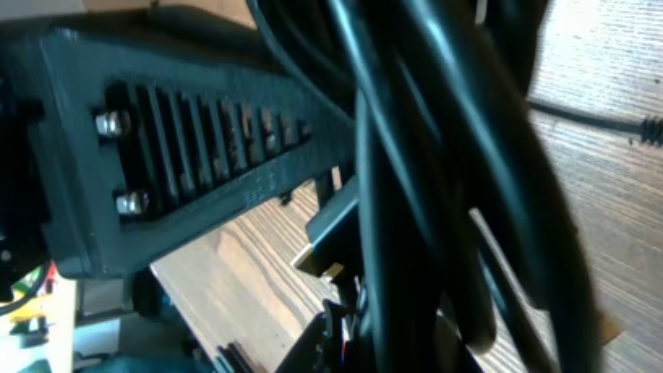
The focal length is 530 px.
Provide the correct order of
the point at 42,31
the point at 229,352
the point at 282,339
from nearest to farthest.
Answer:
the point at 42,31 → the point at 282,339 → the point at 229,352

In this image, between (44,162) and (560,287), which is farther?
(44,162)

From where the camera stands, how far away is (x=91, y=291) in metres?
2.378

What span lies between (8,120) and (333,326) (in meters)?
0.097

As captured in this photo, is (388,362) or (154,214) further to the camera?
(154,214)

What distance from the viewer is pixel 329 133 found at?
5.27 inches

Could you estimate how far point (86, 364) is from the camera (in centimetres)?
236.1

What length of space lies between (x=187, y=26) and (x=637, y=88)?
21.0cm

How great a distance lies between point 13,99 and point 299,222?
379mm

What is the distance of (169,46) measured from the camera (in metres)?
0.131

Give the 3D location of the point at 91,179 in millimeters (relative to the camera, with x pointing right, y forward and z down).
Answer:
(-58, 135, -2)

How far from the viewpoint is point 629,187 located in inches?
9.76

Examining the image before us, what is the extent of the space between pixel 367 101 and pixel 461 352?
0.039 meters

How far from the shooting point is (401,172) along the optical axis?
7.6 centimetres

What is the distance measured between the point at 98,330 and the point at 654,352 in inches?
98.41

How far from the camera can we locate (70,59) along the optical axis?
126 millimetres

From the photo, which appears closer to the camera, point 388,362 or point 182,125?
point 388,362

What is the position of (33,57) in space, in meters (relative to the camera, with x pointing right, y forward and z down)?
(-0.068, 0.126, -0.030)

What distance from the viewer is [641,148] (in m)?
0.242

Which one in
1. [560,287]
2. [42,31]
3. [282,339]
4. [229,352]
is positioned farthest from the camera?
[229,352]

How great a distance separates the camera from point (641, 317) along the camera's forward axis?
0.249 meters

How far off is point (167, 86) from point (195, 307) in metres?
0.647

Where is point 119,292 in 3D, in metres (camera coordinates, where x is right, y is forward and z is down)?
(-0.920, 2.442, 0.459)
